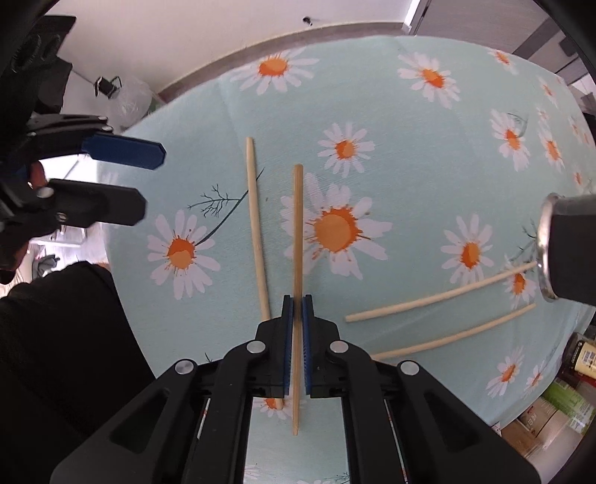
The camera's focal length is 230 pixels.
daisy tablecloth (x, y): (429, 156)
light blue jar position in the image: not visible
